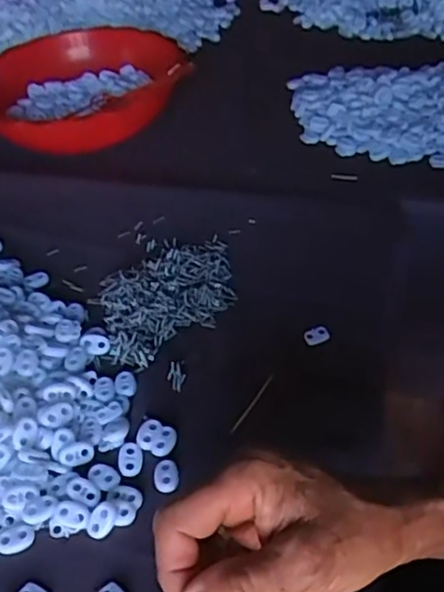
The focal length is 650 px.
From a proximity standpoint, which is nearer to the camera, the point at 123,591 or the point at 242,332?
the point at 123,591

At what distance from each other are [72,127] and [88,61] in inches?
7.15

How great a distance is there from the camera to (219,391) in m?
0.463

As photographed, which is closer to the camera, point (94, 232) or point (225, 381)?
point (225, 381)

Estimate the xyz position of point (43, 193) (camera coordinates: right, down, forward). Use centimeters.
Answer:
(-18.0, -10.2, 67.6)

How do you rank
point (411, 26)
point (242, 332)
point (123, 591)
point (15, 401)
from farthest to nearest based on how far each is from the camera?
1. point (411, 26)
2. point (242, 332)
3. point (15, 401)
4. point (123, 591)

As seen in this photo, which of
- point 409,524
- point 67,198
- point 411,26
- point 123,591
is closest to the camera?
point 409,524

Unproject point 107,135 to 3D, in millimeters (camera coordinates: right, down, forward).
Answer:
(-115, -162, 680)

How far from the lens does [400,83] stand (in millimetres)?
735

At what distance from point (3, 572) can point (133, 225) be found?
1.103ft

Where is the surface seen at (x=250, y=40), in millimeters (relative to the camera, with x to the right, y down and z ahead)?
(45, -397, 1049)

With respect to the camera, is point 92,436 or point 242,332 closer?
point 92,436

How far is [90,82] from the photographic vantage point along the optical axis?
0.829 metres

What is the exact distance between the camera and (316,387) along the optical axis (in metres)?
0.466

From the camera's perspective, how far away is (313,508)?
0.256m

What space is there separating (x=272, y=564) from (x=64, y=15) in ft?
3.036

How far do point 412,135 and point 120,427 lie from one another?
438mm

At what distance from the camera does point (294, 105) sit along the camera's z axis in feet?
2.553

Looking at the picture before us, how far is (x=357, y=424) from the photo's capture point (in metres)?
0.426

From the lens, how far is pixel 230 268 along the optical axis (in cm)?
55.7

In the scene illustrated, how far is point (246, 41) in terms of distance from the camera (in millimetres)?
1039

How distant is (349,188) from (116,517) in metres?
0.403

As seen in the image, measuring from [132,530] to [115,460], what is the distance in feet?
0.168
